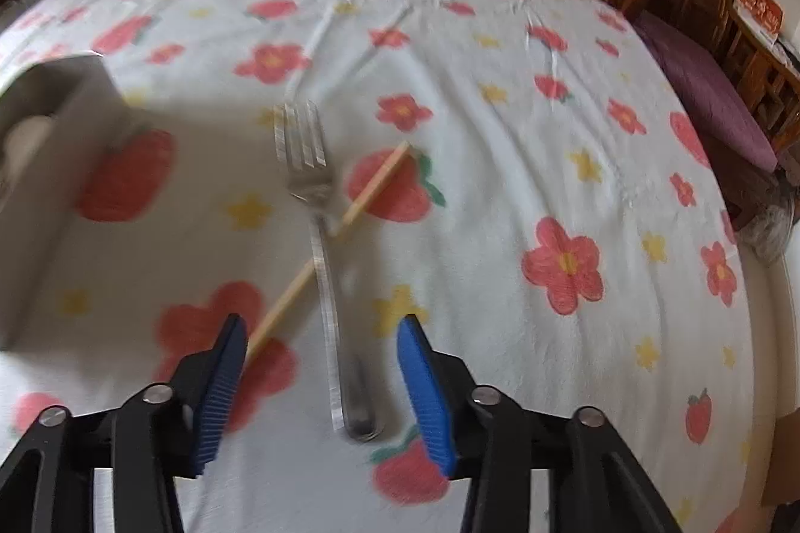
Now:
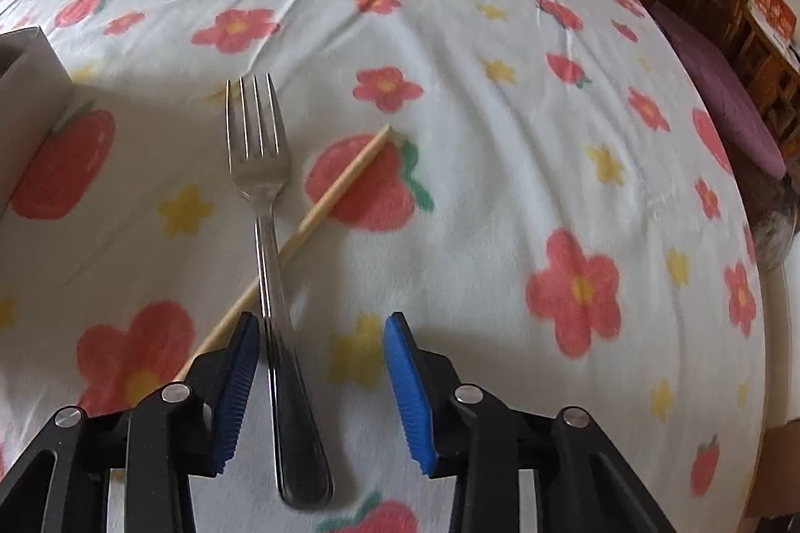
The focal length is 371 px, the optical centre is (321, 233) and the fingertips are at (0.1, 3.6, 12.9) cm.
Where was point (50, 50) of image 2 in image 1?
[108, 76]
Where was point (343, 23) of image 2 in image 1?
[363, 57]
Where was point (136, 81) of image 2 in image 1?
[188, 106]
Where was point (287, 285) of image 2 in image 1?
[337, 265]
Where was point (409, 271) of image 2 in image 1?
[430, 252]
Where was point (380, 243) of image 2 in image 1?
[406, 232]
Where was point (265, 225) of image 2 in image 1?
[317, 220]
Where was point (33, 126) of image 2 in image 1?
[95, 143]
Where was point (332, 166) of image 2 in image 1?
[364, 174]
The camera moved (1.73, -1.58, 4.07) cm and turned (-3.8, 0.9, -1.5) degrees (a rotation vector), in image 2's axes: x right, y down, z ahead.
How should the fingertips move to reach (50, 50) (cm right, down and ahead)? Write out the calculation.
Match in image 1: (108, 76)
Lens distortion: too large to triangulate
Estimated depth ~ 15.9 cm
Right of the camera ~ -16.4 cm
Down from the camera ~ -11.1 cm
Offset = (right, down, depth) - fingertips = (-16.4, -11.1, 15.9) - (0.1, 3.6, 12.9) = (-16.5, -14.7, 3.0) cm
Is that point where the fingertips would close? no
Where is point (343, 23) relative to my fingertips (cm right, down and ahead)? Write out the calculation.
Match in image 1: (363, 57)
Lens distortion: too large to triangulate
Estimated depth ~ 20.9 cm
Right of the camera ~ 1.4 cm
Down from the camera ~ -13.3 cm
Offset = (right, down, depth) - fingertips = (1.4, -13.3, 20.9) - (0.1, 3.6, 12.9) = (1.3, -16.9, 8.0) cm
Is that point where the fingertips would close? no
